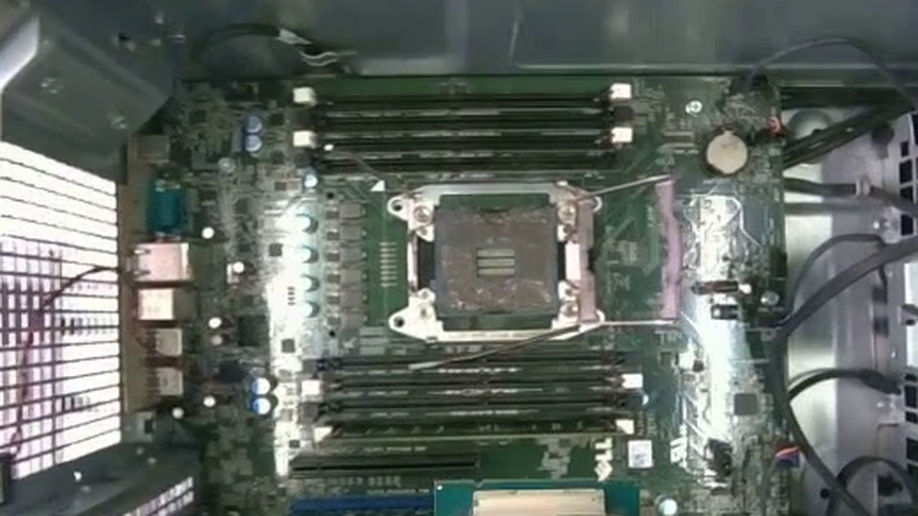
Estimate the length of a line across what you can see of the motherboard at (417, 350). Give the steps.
Physical size ≈ 28.1 cm
Edge pixels: (184, 353), (763, 347)
Size in the image = sqrt((763 - 184)^2 + (353 - 347)^2) = 579 px
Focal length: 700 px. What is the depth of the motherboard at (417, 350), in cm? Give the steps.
Distance = focal length * physical size / size in the image = 700 * 28.1 / 579 = 34.0 cm
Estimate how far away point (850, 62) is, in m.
0.335
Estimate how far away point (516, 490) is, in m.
0.152
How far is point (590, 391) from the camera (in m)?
0.338
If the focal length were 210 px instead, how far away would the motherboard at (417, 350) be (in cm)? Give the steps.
Distance = focal length * physical size / size in the image = 210 * 28.1 / 579 = 10.2 cm
